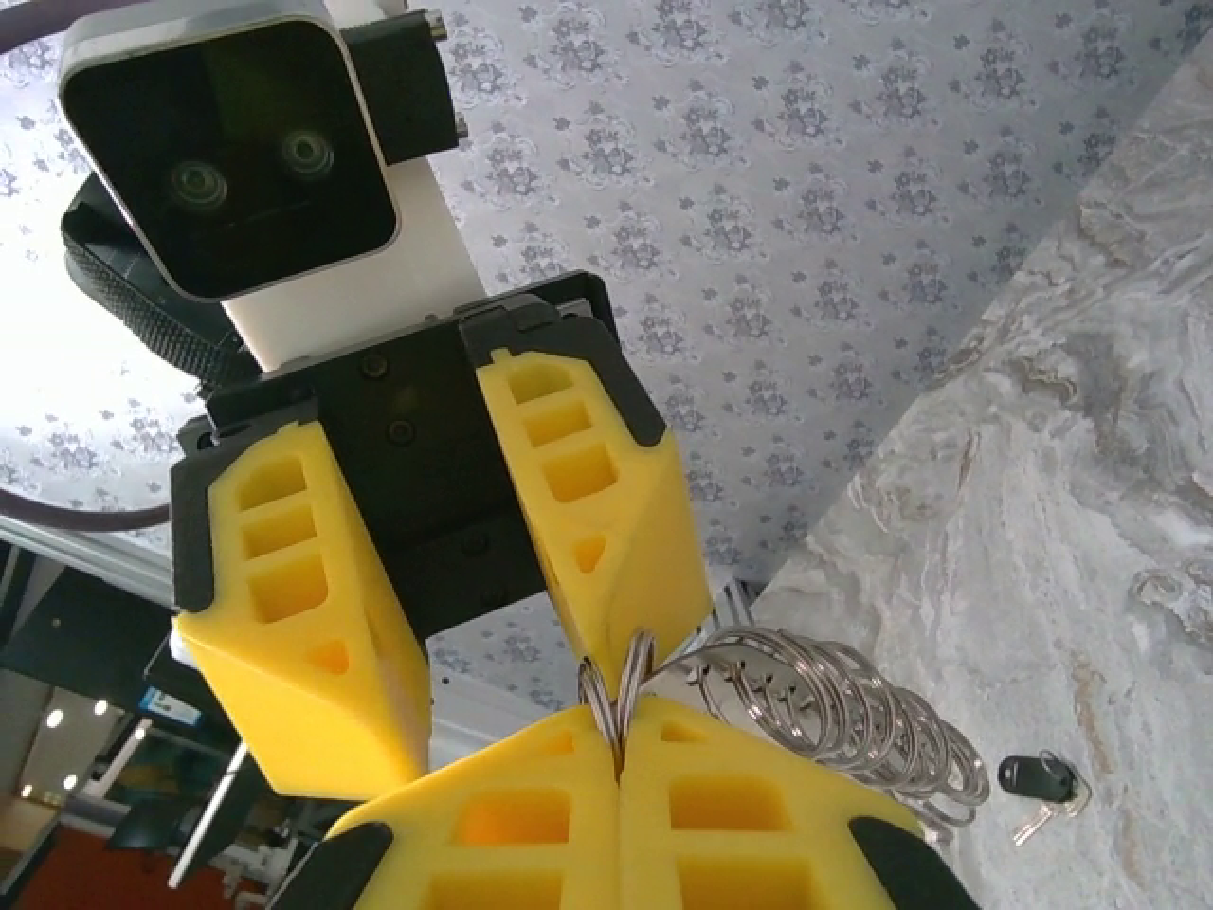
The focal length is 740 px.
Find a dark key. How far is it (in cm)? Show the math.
Pixel: (1043, 776)
Opposite edges: (999, 766), (1075, 783)
Size in the image = sqrt((1075 - 999)**2 + (783 - 766)**2) = 78 px
Actual size ~ 4.3 cm
Depth = focal length * actual size / size in the image = 740 * 4.3 / 78 = 40.8 cm
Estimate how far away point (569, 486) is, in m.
0.12
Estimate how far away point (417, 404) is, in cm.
15.6
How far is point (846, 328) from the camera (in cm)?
73.1
